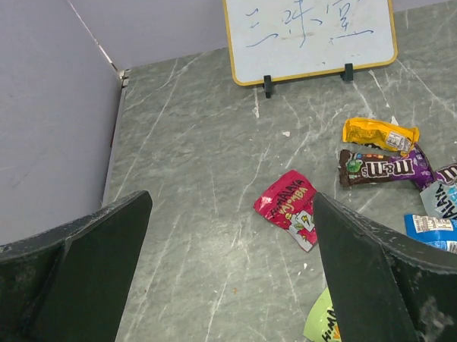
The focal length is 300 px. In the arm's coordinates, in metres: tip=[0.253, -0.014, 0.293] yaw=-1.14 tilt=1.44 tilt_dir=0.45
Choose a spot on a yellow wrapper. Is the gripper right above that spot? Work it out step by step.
Yellow wrapper: pixel (382, 135)
Going straight down, the gripper lands at: (278, 292)
Offset right in the picture ≈ 0.169 m
Offset up in the picture ≈ 0.210 m
Picture right, in the arm's axes = (cos(yaw), sin(yaw)) = (cos(-1.14), sin(-1.14)) = (0.418, -0.909)
Picture up, in the arm's axes = (-sin(yaw), cos(yaw)) = (0.909, 0.418)
Move = offset right × picture right + offset up × picture up = 0.169 × (0.418, -0.909) + 0.210 × (0.909, 0.418) = (0.262, -0.066) m
Goal = tip + move = (0.253, -0.014) + (0.262, -0.066) = (0.515, -0.080) m
Length of the move = √(0.262² + (-0.066)²) = 0.270 m
Lined up (within 0.02 m)? 0.270 ≥ 0.02, so no
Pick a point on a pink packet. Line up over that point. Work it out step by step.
Pink packet: pixel (285, 203)
Going straight down, the gripper lands at: (278, 292)
Offset right in the picture ≈ 0.018 m
Offset up in the picture ≈ 0.118 m
Picture right, in the arm's axes = (cos(yaw), sin(yaw)) = (cos(-1.14), sin(-1.14)) = (0.418, -0.909)
Picture up, in the arm's axes = (-sin(yaw), cos(yaw)) = (0.909, 0.418)
Move = offset right × picture right + offset up × picture up = 0.018 × (0.418, -0.909) + 0.118 × (0.909, 0.418) = (0.115, 0.033) m
Goal = tip + move = (0.253, -0.014) + (0.115, 0.033) = (0.368, 0.019) m
Length of the move = √(0.115² + 0.033²) = 0.120 m
Lined up already (within 0.02 m)? 0.120 ≥ 0.02, so no
